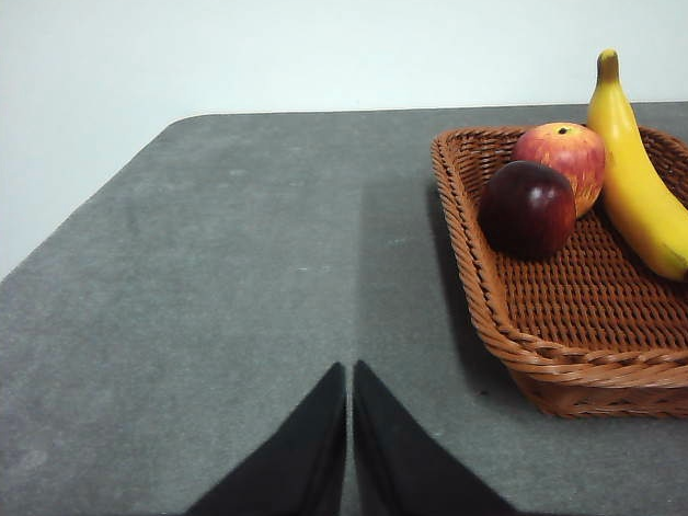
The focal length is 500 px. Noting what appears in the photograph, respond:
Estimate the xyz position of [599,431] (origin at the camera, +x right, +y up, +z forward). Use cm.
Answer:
(12.6, -8.5, 24.5)

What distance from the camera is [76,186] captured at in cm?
77.2

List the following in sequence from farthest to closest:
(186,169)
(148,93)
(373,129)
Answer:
(148,93) → (373,129) → (186,169)

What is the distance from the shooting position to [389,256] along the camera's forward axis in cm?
38.4

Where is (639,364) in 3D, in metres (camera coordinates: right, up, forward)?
(0.126, -0.045, 0.211)

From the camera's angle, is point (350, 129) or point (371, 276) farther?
point (350, 129)

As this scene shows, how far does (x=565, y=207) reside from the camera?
12.88 inches

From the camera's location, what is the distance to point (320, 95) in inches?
27.38

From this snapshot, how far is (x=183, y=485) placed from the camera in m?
0.232

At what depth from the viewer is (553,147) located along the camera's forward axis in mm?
364

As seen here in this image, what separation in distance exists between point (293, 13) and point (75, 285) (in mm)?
454

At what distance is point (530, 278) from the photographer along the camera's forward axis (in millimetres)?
334

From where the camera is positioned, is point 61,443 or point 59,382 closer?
point 61,443

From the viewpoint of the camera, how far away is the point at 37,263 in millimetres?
396

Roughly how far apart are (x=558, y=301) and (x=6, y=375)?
1.102 feet

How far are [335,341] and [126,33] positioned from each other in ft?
1.875

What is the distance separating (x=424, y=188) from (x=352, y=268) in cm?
15.1

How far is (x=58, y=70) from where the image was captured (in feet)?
2.256

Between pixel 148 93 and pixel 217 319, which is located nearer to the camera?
pixel 217 319

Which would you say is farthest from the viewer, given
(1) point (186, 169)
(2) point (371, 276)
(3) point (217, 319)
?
(1) point (186, 169)

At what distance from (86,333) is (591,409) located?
0.979 feet

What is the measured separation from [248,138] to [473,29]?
32.7 centimetres

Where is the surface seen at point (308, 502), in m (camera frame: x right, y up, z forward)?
(-0.005, -0.036, 0.073)
